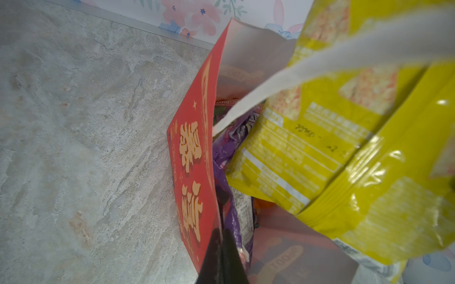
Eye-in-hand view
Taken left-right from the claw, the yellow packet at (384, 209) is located 79 millimeters to the right.
